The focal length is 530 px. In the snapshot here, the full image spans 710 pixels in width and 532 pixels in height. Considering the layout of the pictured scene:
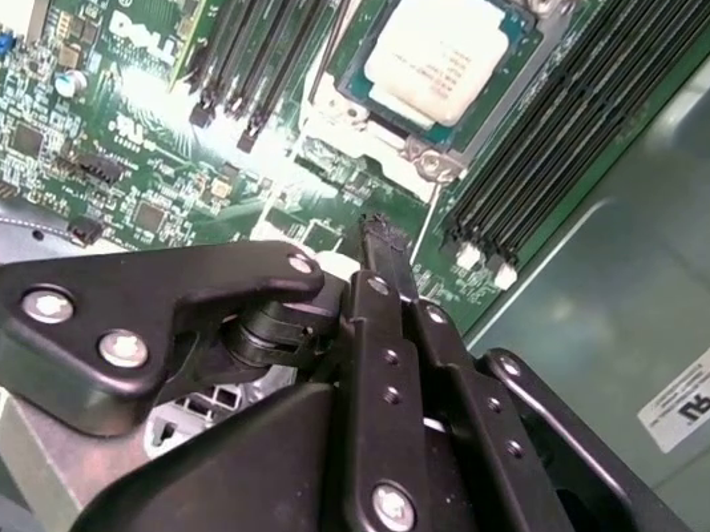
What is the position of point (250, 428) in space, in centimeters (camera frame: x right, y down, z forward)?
(-1.5, 2.3, 7.3)

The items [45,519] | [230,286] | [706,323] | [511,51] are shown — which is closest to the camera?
[45,519]

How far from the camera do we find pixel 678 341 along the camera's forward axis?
162 millimetres

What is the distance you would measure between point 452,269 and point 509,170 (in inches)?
2.07

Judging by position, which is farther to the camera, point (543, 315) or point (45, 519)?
point (543, 315)

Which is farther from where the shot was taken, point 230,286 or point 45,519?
point 230,286

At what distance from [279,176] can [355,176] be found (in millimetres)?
33

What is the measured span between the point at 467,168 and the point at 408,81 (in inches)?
1.77

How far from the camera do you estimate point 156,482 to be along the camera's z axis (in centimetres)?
5.9

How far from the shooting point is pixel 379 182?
23.1 centimetres

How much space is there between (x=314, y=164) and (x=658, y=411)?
0.15 metres

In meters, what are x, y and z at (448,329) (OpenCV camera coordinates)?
(0.023, 0.015, 0.128)

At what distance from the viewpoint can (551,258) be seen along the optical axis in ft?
0.79

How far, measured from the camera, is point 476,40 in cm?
19.6

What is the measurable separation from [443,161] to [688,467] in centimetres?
13.6

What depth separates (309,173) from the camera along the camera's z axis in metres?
0.23

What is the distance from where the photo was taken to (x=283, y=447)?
0.240ft

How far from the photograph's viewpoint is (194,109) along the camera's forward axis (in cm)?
19.6

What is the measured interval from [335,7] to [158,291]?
0.495 feet

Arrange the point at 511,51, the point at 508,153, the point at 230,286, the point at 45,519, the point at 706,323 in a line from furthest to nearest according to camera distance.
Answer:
the point at 508,153 > the point at 511,51 > the point at 706,323 > the point at 230,286 > the point at 45,519

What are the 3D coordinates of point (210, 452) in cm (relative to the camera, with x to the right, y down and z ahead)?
(-1.9, 2.4, 6.6)

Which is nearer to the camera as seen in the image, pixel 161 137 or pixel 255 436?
pixel 255 436

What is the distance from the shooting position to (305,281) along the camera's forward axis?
0.11 m
